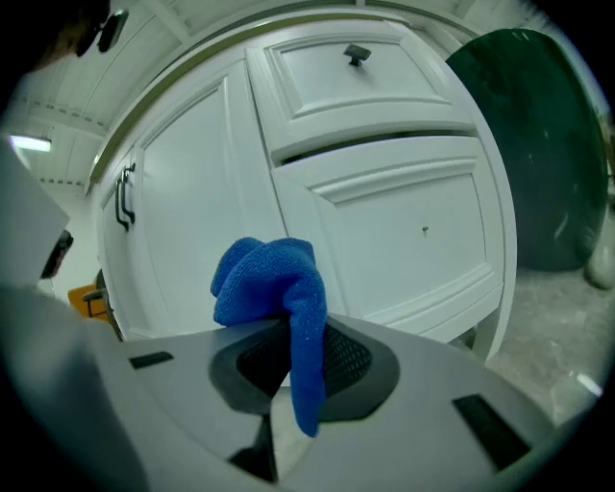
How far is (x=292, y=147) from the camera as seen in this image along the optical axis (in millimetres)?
130

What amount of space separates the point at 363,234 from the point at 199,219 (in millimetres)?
192

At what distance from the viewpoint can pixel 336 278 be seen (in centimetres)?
14.4

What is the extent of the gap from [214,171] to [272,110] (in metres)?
0.10

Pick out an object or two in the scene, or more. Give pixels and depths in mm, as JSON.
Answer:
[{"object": "blue cloth", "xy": [274, 280], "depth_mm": 79}]

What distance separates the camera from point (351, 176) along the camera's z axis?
0.421 feet

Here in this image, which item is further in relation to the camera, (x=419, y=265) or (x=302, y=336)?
(x=419, y=265)

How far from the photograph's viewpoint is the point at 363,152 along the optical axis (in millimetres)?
124

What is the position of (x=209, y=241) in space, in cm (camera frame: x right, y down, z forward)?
(-12.0, -0.2, 15.6)

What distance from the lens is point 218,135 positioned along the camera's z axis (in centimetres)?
14.0

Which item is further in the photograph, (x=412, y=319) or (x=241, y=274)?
(x=412, y=319)

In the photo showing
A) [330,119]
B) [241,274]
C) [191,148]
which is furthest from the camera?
[191,148]

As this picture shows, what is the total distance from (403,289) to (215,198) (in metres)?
0.24

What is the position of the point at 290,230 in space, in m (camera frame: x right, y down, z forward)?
(-0.018, -0.013, 0.142)

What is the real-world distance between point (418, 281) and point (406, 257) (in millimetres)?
34

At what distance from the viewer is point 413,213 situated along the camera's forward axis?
0.419 ft

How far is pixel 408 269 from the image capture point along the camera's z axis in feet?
0.44

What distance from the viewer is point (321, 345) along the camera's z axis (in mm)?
82
